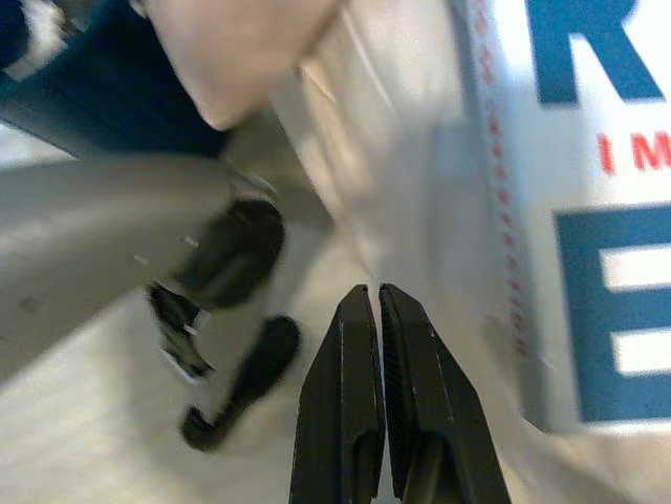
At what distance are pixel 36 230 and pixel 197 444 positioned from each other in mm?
480

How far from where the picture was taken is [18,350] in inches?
7.69

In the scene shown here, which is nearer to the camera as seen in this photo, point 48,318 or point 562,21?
point 562,21

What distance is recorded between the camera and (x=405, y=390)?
0.074 meters

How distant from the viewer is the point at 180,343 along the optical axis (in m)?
0.381

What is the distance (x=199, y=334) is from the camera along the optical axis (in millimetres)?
362

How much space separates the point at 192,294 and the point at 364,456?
0.842 feet

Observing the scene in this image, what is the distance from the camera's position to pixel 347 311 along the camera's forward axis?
9.1 centimetres

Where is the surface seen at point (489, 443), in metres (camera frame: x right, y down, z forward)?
(0.024, 0.031, 0.066)

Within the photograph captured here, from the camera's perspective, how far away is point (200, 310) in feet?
1.083

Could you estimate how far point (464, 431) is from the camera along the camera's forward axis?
6.7 cm

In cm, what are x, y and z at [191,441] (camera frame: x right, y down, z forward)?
(-19.7, 26.3, 56.8)

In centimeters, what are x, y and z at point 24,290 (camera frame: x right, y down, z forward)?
(-13.2, 1.9, 17.8)

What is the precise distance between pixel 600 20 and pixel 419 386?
9.3cm

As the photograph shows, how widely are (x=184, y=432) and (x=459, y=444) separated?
0.597 metres

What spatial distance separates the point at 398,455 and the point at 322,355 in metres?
0.022

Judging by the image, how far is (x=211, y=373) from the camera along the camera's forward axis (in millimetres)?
415

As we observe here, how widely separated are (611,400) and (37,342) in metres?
0.234

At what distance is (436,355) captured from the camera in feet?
0.263

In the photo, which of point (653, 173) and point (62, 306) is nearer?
point (653, 173)
